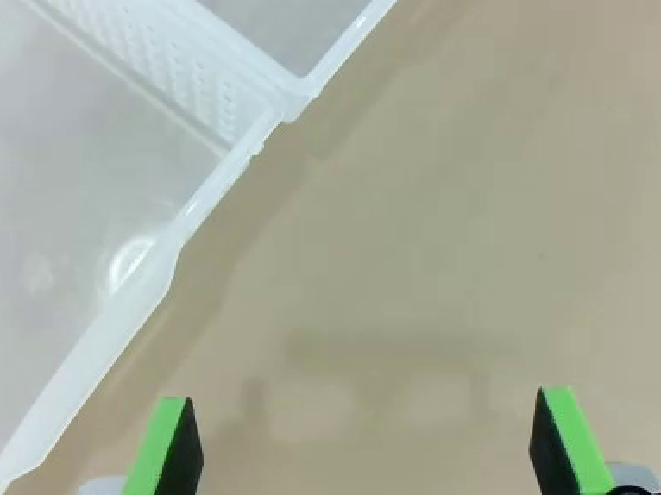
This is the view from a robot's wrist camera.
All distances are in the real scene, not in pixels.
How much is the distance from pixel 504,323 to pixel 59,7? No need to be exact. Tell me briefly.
A string stretched from pixel 504,323 to pixel 59,7 would measure 25cm.
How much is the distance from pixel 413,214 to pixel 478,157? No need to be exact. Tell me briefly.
A string stretched from pixel 413,214 to pixel 478,157 would measure 4cm.
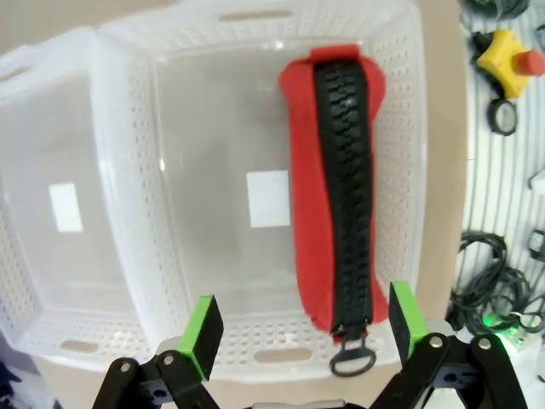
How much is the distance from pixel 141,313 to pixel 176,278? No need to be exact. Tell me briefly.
A string stretched from pixel 141,313 to pixel 176,278 would measure 6cm.
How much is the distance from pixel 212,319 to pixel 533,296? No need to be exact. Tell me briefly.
A string stretched from pixel 212,319 to pixel 533,296 would measure 63cm.
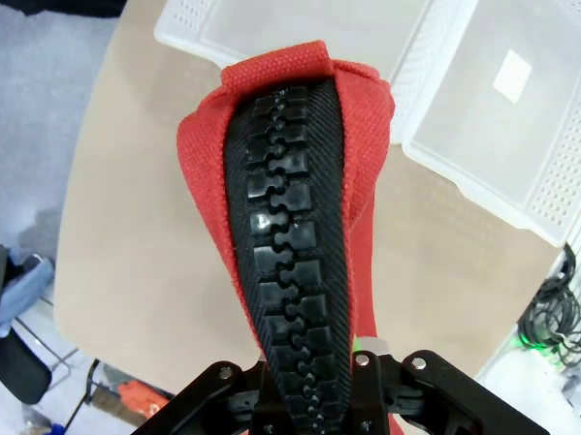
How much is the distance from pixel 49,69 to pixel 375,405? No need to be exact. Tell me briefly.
A string stretched from pixel 49,69 to pixel 375,405 would measure 163cm.
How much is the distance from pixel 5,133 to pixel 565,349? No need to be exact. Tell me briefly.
A string stretched from pixel 5,133 to pixel 565,349 would measure 214cm.
